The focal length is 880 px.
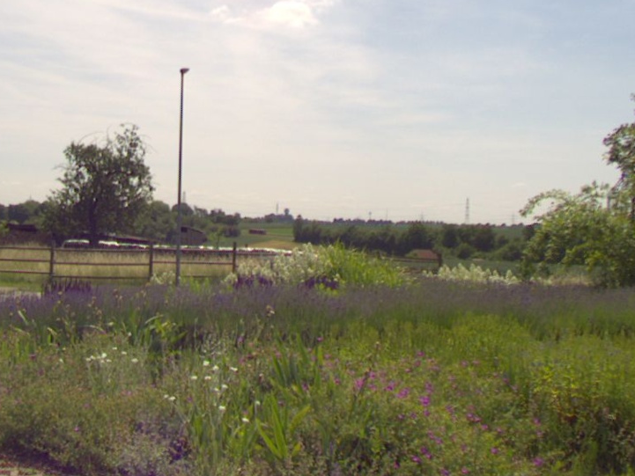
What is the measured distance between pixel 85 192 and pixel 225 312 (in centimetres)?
4519

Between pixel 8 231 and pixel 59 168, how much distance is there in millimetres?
8958

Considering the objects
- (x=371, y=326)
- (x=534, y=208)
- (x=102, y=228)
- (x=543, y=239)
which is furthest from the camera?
(x=102, y=228)

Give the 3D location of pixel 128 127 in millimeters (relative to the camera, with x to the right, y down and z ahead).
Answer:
(-11092, -6342, 50680)

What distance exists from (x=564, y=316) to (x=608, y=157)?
538 cm

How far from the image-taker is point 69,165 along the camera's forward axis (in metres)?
49.4

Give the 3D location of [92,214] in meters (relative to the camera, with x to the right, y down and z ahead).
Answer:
(-13.41, -1.31, 51.17)

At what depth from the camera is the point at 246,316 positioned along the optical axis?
7.25 metres

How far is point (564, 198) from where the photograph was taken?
12064 millimetres

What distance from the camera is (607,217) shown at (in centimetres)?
1067

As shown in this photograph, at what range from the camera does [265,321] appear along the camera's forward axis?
23.4 ft

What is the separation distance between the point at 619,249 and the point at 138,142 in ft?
138

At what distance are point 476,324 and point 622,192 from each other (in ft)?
20.1

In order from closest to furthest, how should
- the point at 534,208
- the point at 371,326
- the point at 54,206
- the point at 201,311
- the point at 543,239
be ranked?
the point at 371,326 → the point at 201,311 → the point at 543,239 → the point at 534,208 → the point at 54,206

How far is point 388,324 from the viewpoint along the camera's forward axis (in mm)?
7114

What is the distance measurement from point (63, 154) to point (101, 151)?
2227mm

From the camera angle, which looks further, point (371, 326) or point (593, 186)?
point (593, 186)

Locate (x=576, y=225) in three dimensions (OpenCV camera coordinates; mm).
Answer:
(2719, -150, 10589)

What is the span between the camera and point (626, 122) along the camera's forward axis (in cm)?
1257

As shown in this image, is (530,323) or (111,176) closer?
(530,323)

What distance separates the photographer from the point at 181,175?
3318 cm

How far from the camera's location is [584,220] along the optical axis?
417 inches

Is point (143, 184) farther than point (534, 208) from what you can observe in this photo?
Yes
